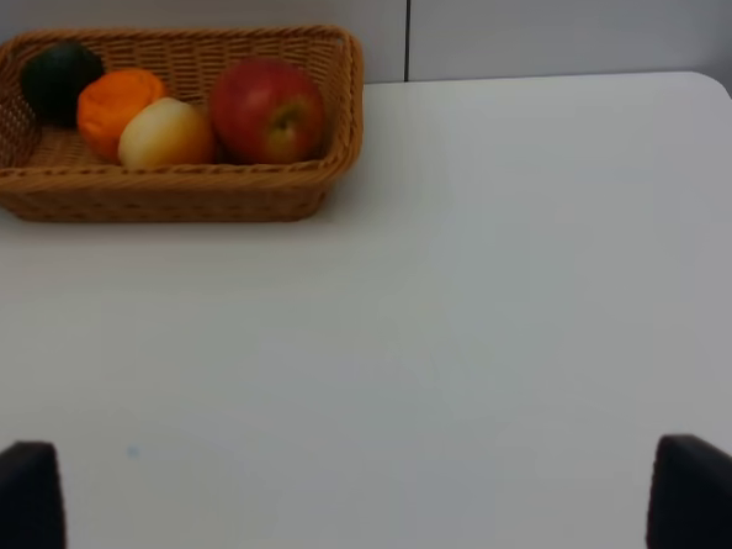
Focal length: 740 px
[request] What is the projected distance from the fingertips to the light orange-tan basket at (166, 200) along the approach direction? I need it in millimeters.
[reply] 415 mm
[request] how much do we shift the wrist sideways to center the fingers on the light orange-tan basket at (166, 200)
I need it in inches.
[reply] 4.9 in left
